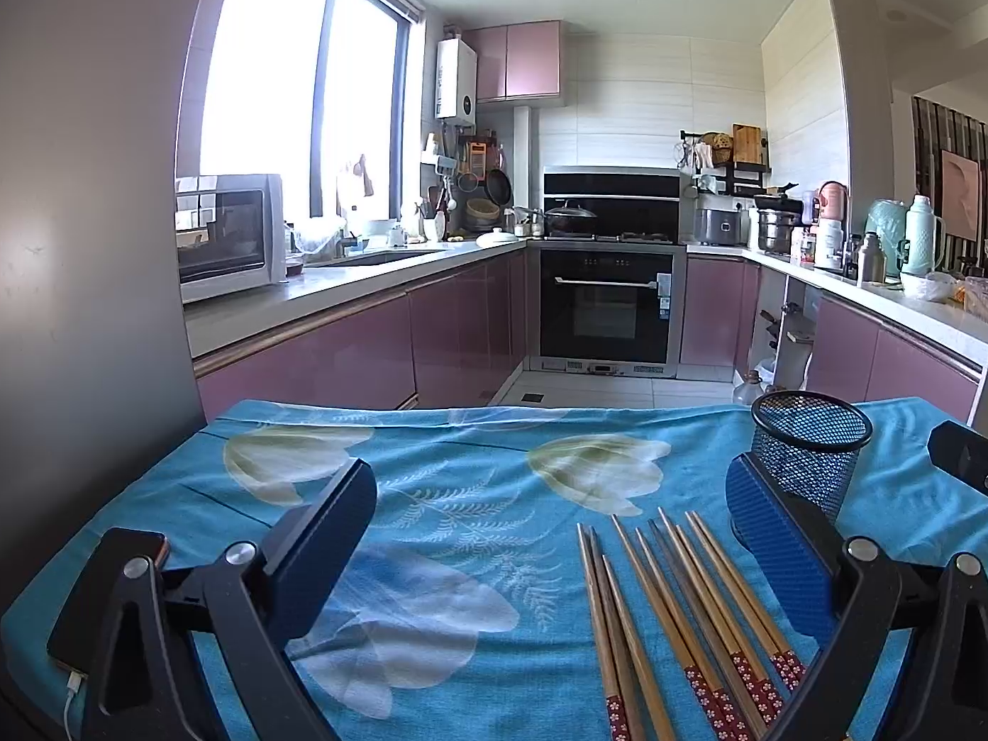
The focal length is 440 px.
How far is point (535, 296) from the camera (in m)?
2.523
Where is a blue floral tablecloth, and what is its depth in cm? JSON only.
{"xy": [475, 503], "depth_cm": 31.9}
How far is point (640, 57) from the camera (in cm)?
252.7
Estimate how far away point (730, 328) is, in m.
2.383
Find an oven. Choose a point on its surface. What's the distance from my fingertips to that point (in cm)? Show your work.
Where the fingertips would meet: pixel (548, 450), depth ≈ 13.1 cm
Oven: pixel (606, 312), depth ≈ 248.8 cm
Ahead = object depth - fingertip depth = 248.8 - 13.1 = 235.7 cm
Right of the fingertips ≈ 32.7 cm
Down from the fingertips ≈ -17.4 cm
Total distance = √(ahead² + right² + down²) = √(235.7² + 32.7² + (-17.4)²) = 238.6 cm
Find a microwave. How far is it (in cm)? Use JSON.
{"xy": [227, 237], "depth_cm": 68.8}
